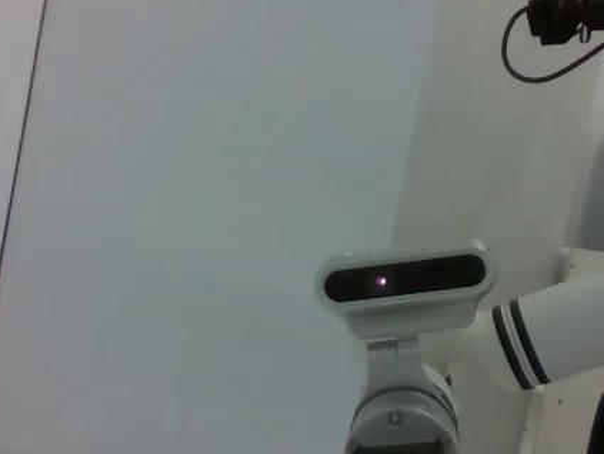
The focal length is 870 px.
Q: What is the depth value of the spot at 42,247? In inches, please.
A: 35.5 in.
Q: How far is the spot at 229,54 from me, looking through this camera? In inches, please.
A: 34.9 in.
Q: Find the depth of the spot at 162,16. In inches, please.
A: 35.0 in.
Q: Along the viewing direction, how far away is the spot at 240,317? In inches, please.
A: 35.0 in.
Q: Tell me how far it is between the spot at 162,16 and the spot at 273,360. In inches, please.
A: 14.5 in.
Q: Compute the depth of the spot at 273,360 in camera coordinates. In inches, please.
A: 34.9 in.
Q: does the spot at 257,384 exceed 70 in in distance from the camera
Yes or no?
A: No.
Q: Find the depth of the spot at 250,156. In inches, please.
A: 34.9 in.
